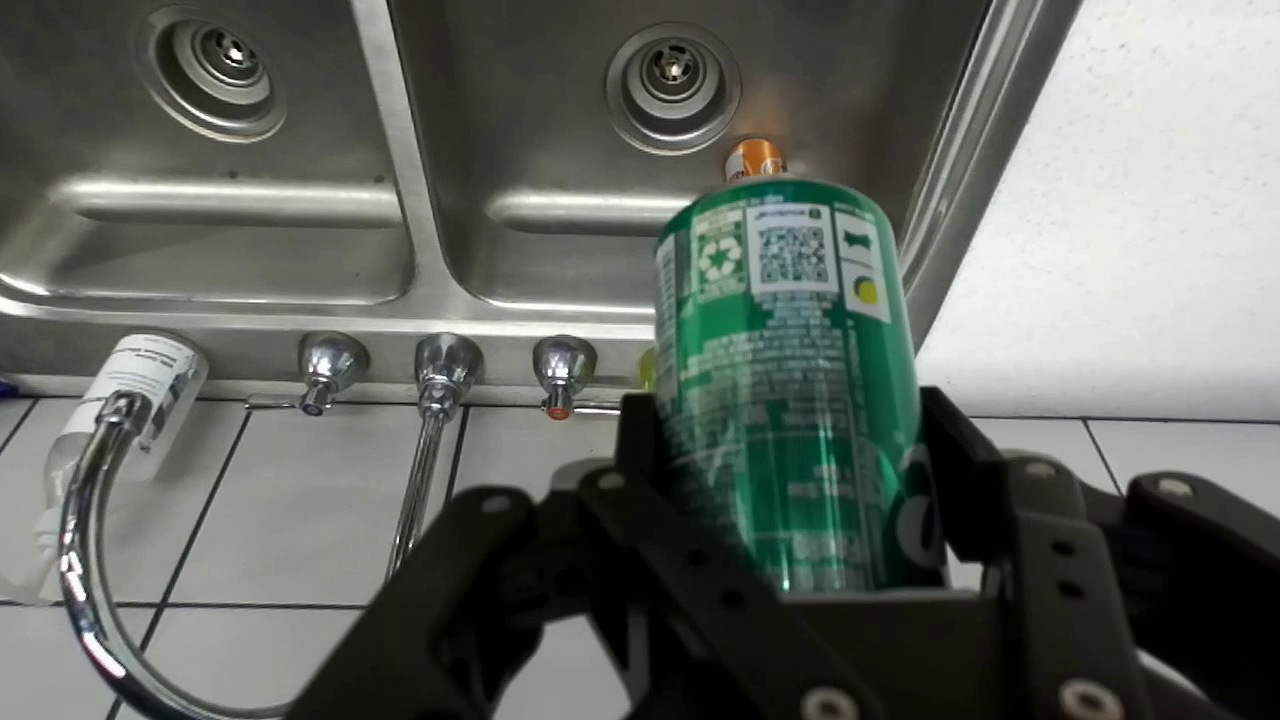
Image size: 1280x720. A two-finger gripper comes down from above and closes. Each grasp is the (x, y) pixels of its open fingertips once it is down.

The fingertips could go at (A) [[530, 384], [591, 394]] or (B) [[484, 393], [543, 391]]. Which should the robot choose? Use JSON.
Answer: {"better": "A", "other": "finger_hits_object"}

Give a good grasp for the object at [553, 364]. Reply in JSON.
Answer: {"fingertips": [[531, 384], [592, 385]]}

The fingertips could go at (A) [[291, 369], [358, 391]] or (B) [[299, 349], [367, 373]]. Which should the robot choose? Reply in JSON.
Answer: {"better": "A", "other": "misses"}

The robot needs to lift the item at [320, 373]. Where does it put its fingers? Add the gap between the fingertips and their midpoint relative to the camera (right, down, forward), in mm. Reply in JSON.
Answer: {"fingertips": [[289, 371], [359, 389]], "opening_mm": 57, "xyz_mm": [-275, 25, 624]}

